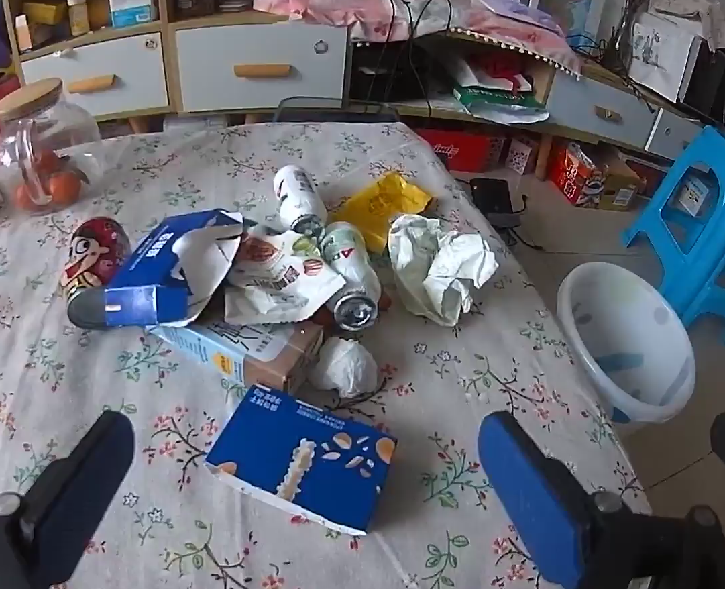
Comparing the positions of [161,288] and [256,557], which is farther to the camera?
[161,288]

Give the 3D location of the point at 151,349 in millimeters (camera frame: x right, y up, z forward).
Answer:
(-148, -39, 262)

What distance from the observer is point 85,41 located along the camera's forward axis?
0.628 metres

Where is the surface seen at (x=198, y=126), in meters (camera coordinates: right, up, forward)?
(-0.379, 0.404, 0.867)

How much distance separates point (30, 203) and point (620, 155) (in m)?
1.588

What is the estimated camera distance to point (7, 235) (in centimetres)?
31.2

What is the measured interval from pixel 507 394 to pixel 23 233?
0.472 m

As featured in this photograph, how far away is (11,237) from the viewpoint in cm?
31.0

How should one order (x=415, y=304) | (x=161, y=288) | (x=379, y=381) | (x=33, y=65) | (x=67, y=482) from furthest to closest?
(x=33, y=65), (x=415, y=304), (x=379, y=381), (x=161, y=288), (x=67, y=482)

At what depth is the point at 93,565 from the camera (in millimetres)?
154

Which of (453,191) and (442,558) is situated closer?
(442,558)

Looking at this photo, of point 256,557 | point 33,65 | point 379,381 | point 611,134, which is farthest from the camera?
point 611,134

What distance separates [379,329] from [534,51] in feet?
3.037

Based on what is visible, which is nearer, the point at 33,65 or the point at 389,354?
the point at 389,354

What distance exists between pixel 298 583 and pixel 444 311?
0.207 metres

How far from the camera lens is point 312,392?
261mm

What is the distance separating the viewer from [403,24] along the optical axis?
0.767m

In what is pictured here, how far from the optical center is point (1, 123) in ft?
0.891

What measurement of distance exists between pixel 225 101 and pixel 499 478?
92.8cm

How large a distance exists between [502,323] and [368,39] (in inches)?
29.00

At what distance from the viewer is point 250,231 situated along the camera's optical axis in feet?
0.957

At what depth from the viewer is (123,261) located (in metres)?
0.265

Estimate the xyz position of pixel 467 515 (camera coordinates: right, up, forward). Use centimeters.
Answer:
(6.6, -12.8, 21.3)
